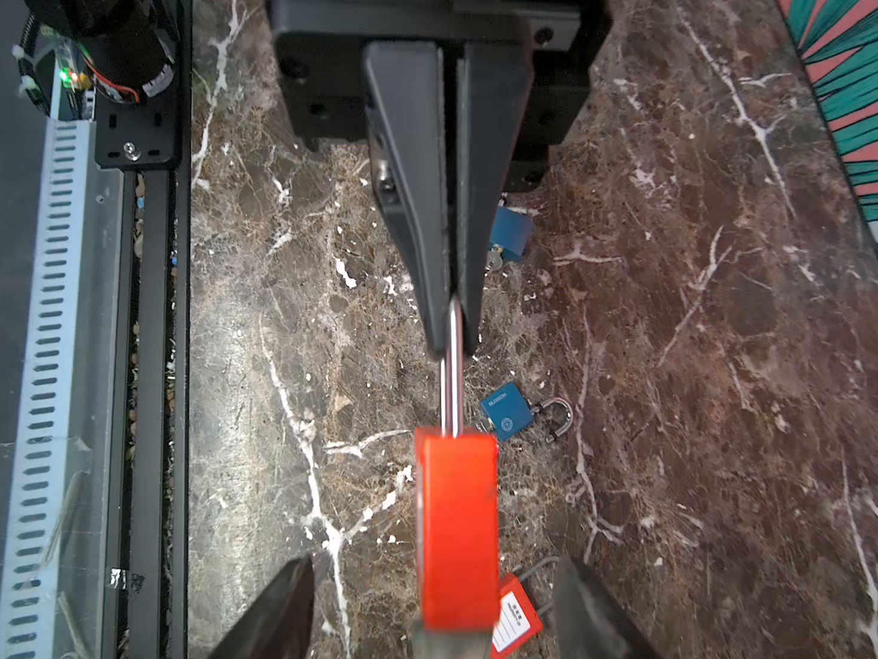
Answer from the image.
Is the steel shackle at [451, 390] a place that the small blue padlock at [507, 408] reaches by moving closer to the camera or farther from the camera?
Closer.

What 3D move in camera directions (left/right, up/down, forward/back) takes the steel shackle at [451, 390] to the position of the red block-bodied padlock at [457, 520]? (Unit: centimetres)
0.1 cm right; 3.0 cm down; 1.0 cm back.

Along the image's horizontal axis, which side of the small blue padlock at [507, 408] do the jaws fall on?
Left.

